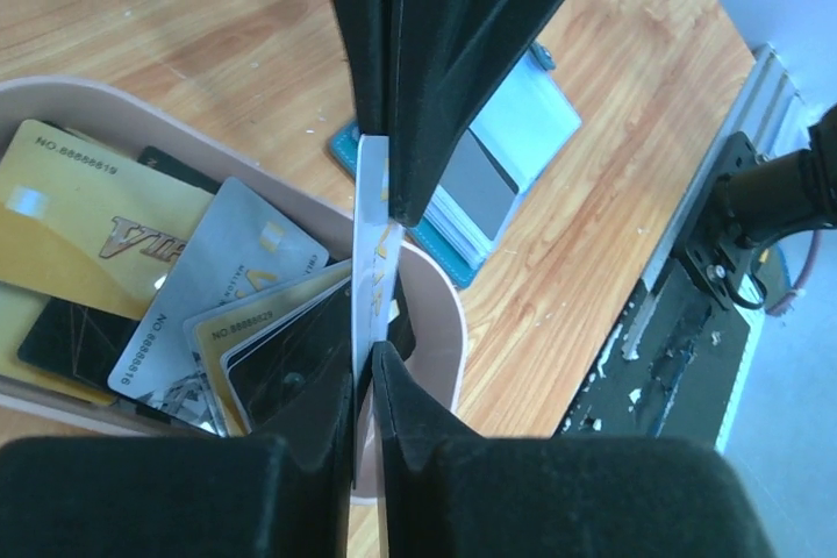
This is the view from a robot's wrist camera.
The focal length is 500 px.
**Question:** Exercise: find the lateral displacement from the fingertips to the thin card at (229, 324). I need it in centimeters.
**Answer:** 5 centimeters left

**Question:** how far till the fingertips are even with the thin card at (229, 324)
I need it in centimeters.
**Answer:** around 2 centimeters

